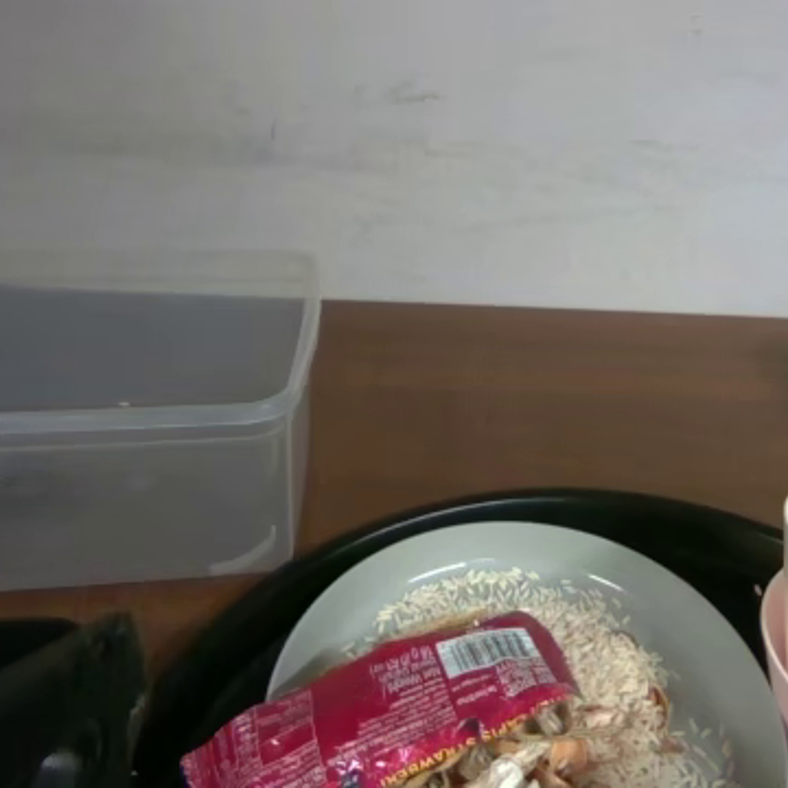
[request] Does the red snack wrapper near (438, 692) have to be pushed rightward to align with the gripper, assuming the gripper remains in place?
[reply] Yep.
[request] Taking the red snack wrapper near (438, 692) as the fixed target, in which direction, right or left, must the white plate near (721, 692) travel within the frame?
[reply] Left.
